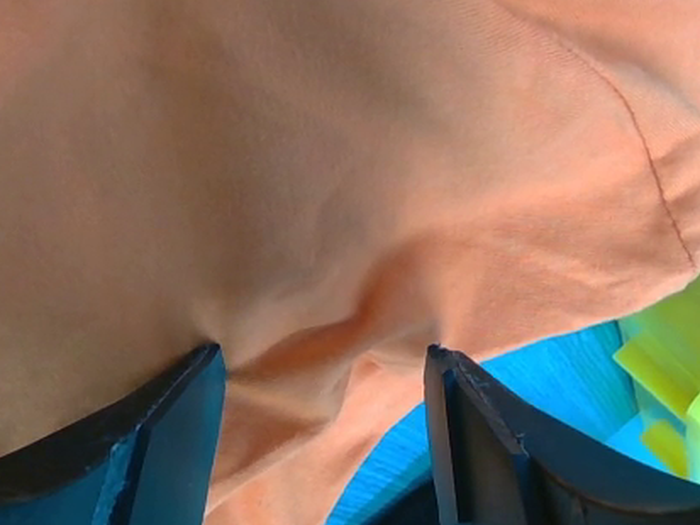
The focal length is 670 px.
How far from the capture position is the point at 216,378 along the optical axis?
5.57 inches

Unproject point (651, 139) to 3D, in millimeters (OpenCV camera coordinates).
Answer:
(70, -29, 156)

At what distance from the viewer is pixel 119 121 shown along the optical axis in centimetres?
10.9

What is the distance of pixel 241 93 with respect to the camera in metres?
0.12

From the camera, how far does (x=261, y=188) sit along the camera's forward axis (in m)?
0.13

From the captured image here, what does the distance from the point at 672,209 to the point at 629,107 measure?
0.04m

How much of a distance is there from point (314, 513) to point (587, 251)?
0.338 feet

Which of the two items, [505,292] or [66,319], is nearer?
[66,319]

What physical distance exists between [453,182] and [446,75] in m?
0.03

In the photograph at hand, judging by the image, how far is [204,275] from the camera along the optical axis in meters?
0.13

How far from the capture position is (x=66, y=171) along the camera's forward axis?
109 mm

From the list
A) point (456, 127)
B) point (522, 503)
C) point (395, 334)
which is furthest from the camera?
point (395, 334)

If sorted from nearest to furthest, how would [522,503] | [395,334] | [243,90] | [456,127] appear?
[522,503] < [243,90] < [456,127] < [395,334]

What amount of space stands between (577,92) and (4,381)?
129 mm

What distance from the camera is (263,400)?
6.04 inches

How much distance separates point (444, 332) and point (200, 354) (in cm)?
6.3

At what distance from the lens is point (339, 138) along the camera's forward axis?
5.04 inches

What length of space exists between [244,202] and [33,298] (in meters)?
0.04

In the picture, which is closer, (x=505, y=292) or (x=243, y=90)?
(x=243, y=90)

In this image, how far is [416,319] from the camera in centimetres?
15.8

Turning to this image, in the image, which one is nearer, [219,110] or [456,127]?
[219,110]

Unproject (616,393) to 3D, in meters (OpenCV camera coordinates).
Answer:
(0.132, 0.065, 0.330)

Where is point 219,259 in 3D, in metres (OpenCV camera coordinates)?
(-0.026, 0.000, 0.131)
